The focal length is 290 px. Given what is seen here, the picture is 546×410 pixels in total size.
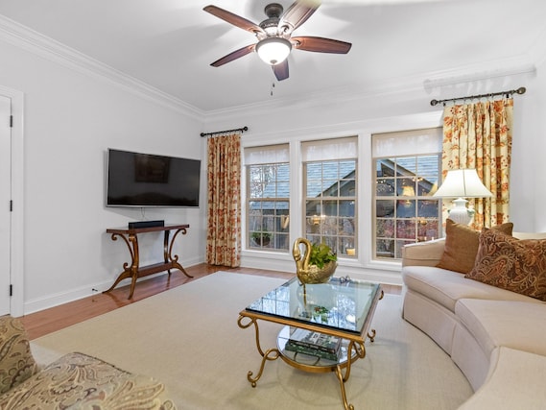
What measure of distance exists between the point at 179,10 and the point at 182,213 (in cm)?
305

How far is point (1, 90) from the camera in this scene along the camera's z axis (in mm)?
2570

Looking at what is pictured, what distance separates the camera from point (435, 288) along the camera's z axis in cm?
232

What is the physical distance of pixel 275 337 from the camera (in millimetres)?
2313

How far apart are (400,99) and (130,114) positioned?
3.61m

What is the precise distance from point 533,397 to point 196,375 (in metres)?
1.63

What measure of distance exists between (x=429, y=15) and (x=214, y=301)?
340cm

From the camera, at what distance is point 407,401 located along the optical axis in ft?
5.34

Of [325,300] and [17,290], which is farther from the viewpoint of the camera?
[17,290]

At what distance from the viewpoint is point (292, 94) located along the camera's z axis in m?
4.41

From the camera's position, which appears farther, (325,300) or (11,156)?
(11,156)

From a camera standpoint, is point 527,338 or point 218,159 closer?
point 527,338

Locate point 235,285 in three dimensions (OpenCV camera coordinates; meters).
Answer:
(-0.49, 1.05, 3.78)

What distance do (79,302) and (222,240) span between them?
226 cm

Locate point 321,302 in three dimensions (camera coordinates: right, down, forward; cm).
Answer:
(32, 64, 193)

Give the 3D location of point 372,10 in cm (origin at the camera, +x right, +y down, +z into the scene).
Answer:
(83, -164, 250)

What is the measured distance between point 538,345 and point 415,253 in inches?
57.8

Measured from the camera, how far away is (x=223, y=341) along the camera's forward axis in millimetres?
2271

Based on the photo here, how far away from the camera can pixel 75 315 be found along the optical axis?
274cm

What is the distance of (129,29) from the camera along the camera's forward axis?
2.67m

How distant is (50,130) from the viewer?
2951 mm

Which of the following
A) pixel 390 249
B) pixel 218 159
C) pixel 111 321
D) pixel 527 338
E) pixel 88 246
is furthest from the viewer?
pixel 218 159

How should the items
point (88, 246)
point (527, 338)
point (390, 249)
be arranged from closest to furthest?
point (527, 338) < point (88, 246) < point (390, 249)
